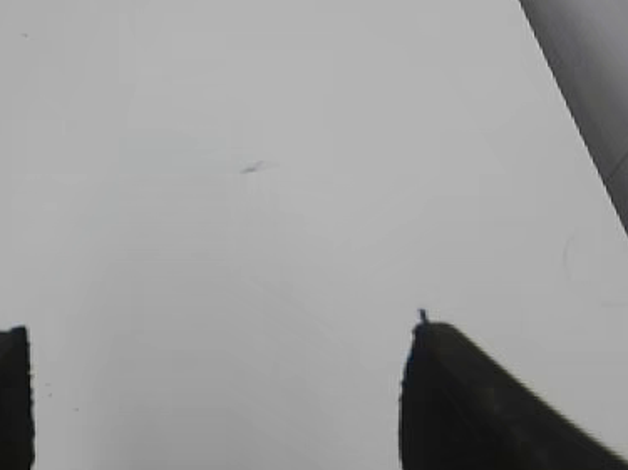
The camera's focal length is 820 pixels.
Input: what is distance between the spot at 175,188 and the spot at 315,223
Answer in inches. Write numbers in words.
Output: Two inches.
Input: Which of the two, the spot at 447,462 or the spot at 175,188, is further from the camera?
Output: The spot at 175,188.
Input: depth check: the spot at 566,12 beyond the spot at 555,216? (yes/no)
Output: Yes.
